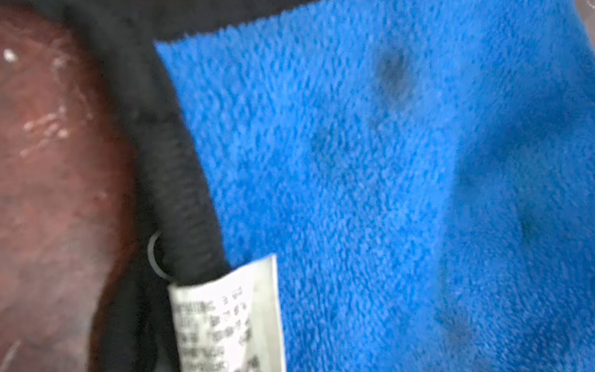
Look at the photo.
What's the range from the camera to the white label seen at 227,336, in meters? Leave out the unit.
0.072
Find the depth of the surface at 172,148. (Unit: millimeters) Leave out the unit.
77
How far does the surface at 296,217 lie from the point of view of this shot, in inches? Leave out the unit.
3.7
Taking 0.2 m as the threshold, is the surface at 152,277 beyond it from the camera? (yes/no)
no
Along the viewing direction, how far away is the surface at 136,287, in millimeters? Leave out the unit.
79
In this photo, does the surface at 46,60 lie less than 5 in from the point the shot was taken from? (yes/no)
yes
